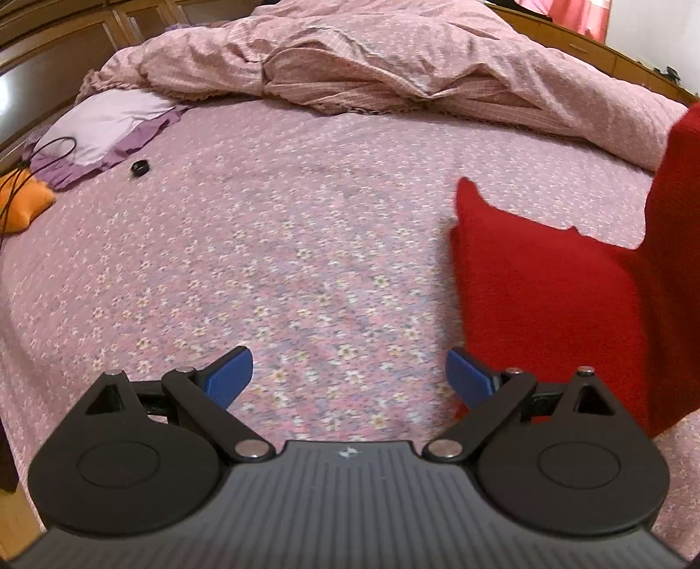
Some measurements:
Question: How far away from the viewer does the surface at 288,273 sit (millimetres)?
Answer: 267

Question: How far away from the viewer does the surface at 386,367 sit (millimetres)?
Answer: 212

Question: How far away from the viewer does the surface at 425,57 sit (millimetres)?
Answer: 494

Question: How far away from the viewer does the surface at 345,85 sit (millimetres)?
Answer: 506

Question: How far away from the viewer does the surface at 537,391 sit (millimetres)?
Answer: 85

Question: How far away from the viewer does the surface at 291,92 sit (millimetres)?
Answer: 528

